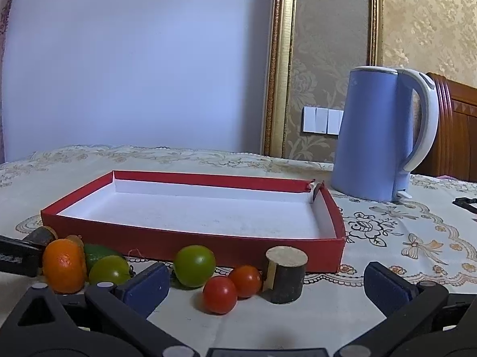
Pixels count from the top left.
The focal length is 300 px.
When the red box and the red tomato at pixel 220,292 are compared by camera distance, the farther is the red box.
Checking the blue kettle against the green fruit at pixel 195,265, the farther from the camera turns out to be the blue kettle.
